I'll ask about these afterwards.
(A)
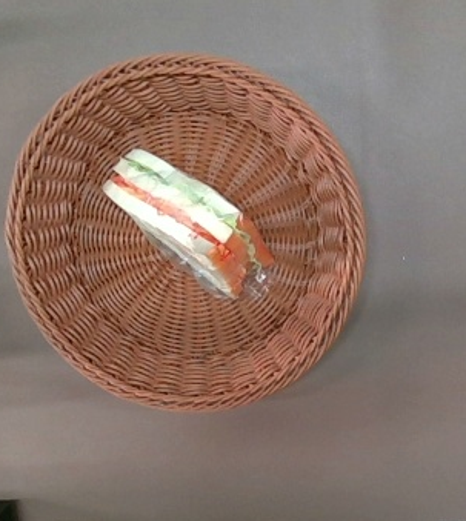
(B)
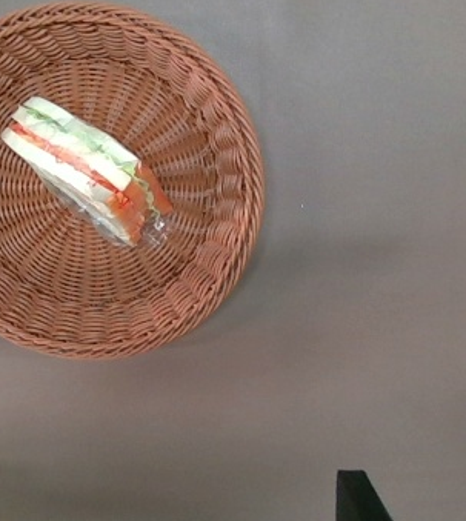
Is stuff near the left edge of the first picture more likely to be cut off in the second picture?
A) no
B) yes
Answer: B
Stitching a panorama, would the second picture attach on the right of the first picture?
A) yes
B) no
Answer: A
